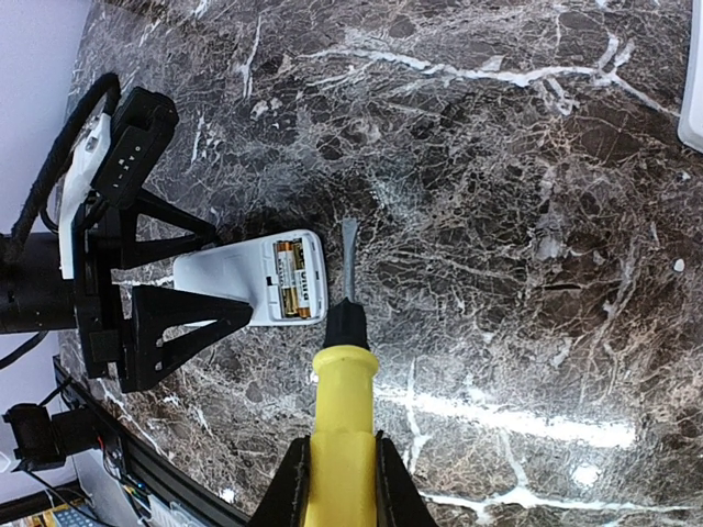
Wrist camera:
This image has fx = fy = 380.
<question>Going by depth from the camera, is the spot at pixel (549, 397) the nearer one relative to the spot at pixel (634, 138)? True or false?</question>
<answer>false</answer>
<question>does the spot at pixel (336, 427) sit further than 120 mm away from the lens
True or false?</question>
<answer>false</answer>
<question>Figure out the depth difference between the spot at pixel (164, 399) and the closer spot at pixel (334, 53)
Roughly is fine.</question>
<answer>114 mm</answer>
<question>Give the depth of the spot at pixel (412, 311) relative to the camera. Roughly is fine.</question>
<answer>192 mm</answer>
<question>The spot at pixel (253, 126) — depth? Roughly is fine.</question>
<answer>246 mm</answer>
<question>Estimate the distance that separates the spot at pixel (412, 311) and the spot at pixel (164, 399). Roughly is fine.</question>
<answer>270 mm</answer>
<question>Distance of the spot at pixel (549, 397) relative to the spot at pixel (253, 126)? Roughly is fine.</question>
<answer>245 mm</answer>
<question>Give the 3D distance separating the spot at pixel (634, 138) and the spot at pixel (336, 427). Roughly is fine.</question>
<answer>172 mm</answer>
